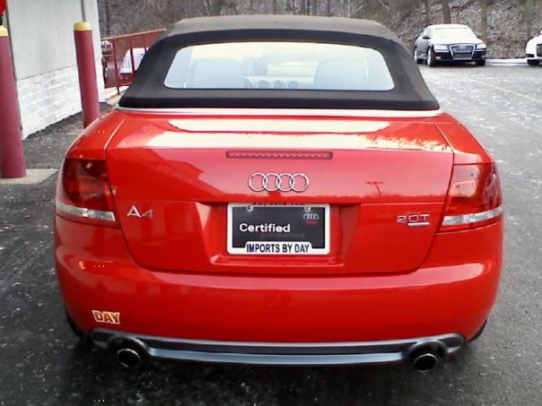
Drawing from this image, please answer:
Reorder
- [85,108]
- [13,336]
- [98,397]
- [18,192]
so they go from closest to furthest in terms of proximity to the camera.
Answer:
1. [98,397]
2. [13,336]
3. [18,192]
4. [85,108]

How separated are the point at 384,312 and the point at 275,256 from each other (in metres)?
0.47

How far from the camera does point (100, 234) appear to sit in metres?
2.59

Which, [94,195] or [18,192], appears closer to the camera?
[94,195]

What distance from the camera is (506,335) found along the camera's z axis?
11.9 feet

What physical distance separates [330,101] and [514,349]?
5.42 ft

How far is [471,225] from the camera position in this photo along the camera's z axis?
261 centimetres

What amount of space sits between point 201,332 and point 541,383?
5.62 feet

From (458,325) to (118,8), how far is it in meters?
57.0

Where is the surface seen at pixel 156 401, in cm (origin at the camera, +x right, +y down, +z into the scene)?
(-52, 90, 299)

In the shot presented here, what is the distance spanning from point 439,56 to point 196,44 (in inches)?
890

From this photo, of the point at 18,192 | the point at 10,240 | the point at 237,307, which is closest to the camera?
the point at 237,307

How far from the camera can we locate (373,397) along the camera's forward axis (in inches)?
120

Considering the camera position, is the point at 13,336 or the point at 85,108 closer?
the point at 13,336

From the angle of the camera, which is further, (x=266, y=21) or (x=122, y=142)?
(x=266, y=21)

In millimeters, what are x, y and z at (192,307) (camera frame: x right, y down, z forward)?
(-296, 397, 2488)

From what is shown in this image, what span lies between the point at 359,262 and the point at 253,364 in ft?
1.87

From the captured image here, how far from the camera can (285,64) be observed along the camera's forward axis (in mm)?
3764

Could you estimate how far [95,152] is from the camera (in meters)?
2.61

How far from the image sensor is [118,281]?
2.55 meters

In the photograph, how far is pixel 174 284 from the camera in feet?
8.19

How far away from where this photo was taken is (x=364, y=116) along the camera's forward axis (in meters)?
2.96

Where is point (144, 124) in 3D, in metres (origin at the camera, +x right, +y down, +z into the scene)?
(-0.54, -0.34, 2.86)
